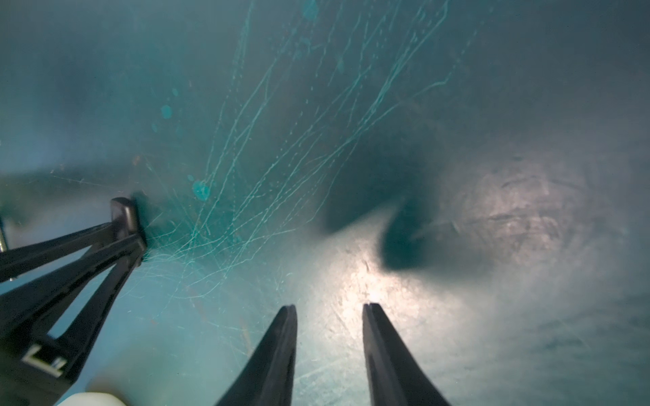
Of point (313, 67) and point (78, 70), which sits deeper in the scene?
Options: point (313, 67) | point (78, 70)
point (78, 70)

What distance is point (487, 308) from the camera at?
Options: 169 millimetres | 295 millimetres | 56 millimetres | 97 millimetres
97 millimetres

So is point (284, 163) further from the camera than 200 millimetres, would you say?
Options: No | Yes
No

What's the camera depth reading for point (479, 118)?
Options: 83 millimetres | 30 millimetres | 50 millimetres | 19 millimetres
83 millimetres

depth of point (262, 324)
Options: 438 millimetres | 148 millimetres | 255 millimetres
148 millimetres

